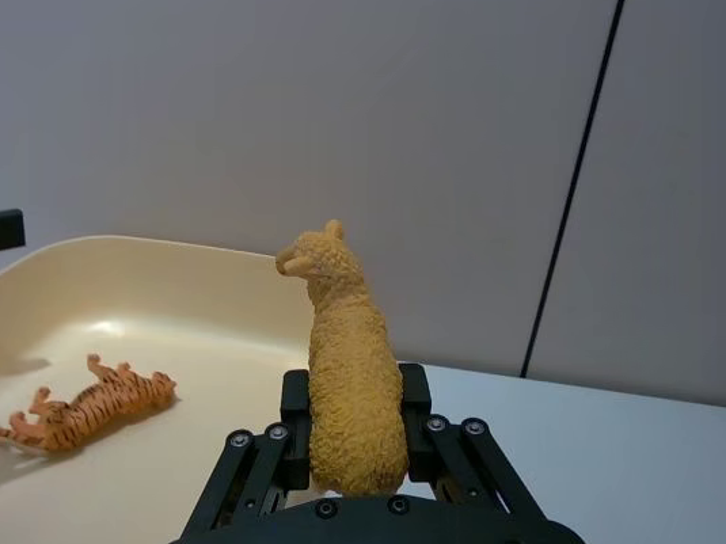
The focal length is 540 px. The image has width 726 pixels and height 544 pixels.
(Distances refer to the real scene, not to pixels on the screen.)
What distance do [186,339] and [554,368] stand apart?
12.06 inches

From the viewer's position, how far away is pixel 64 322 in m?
0.426

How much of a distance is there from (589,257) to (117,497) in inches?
13.97

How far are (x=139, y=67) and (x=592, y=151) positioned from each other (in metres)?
0.312

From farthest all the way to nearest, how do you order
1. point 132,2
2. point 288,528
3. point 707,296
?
point 707,296
point 132,2
point 288,528

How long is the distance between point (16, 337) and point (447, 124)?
34.8 centimetres

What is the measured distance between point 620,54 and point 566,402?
0.828ft

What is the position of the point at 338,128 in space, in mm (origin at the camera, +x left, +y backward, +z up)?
(17, -368, 99)

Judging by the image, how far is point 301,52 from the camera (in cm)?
34.4

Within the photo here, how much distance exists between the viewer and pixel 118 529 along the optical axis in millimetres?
295

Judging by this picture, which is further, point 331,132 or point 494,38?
point 331,132

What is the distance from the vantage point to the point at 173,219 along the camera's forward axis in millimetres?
420

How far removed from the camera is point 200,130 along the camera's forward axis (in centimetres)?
38.0

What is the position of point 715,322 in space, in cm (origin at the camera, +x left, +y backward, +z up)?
(-26.7, -40.8, -3.8)

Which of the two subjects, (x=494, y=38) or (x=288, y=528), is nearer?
(x=288, y=528)

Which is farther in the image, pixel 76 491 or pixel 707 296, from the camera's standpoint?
pixel 707 296

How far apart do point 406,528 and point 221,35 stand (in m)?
0.329

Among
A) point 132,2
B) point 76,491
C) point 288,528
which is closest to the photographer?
point 288,528

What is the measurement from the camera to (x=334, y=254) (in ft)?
0.579

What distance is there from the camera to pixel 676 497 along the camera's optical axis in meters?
0.352

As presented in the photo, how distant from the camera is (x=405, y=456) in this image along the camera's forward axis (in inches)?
5.93

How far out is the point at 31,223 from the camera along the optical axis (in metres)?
0.436

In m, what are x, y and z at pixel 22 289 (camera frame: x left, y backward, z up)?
(0.252, -0.384, -0.013)
